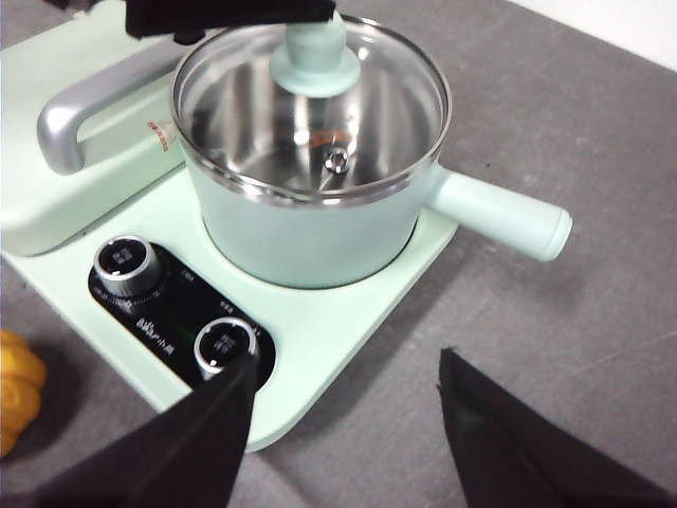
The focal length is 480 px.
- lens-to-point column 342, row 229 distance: 255 millimeters
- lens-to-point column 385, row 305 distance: 300 millimeters
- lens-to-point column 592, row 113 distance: 514 millimeters
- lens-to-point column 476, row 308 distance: 367 millimeters
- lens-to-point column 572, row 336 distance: 359 millimeters
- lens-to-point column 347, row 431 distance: 308 millimeters
